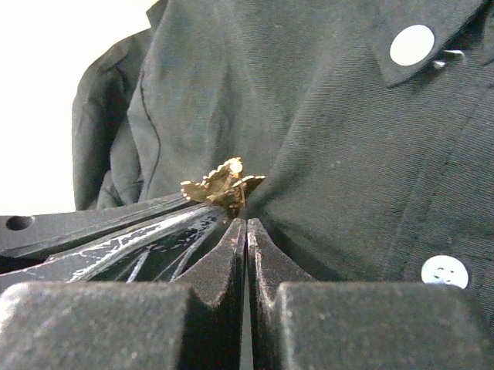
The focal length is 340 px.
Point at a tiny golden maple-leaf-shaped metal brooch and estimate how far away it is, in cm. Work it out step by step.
Pixel: (223, 189)
Opposite edges: (207, 201), (239, 158)
Size in pixels = √((239 - 207)² + (201 - 158)²) = 54 px
Real size ≈ 2.3 cm
Distance = focal length × real size / size in pixels = 340 × 2.3 / 54 = 14.5 cm
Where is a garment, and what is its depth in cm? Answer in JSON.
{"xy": [410, 154], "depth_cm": 9.9}
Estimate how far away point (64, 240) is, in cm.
13.0
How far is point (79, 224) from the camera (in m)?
0.136
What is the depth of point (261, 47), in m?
0.146
